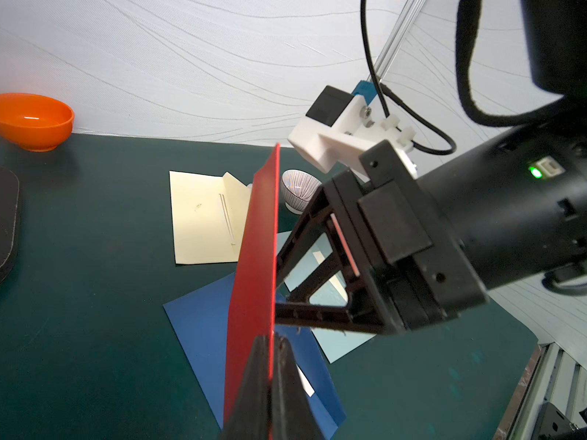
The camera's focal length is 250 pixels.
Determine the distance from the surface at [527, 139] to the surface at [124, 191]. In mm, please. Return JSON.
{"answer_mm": 478}
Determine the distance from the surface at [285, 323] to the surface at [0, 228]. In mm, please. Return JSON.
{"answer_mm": 357}
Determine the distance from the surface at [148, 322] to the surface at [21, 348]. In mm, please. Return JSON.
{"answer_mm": 107}
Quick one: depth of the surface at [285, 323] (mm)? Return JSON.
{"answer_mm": 153}
